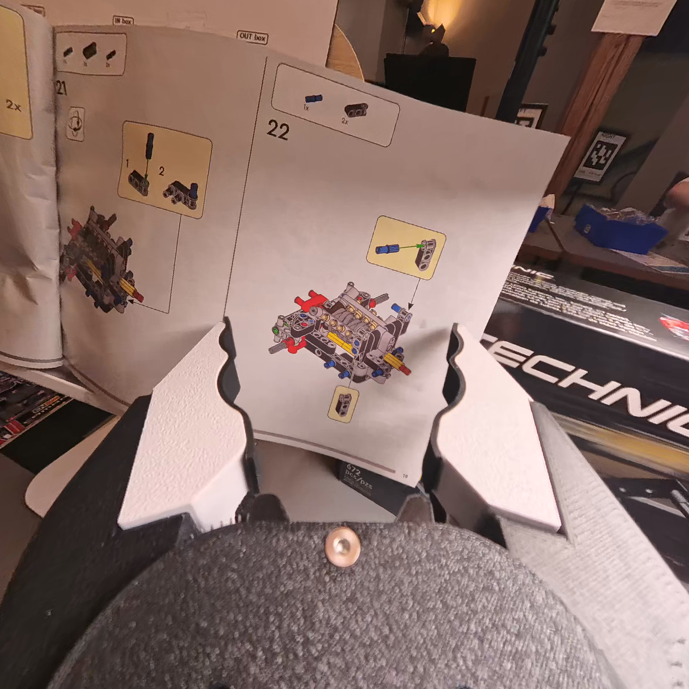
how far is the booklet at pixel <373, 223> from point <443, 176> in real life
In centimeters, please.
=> 3.8 centimeters
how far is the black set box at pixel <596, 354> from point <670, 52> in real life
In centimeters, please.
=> 469.6 centimeters
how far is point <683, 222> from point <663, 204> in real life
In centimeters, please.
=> 22.4 centimeters
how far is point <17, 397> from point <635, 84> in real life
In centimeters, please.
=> 481.5 centimeters
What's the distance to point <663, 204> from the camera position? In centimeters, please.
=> 153.0 centimeters
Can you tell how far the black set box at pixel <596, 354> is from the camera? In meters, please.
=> 0.139 meters
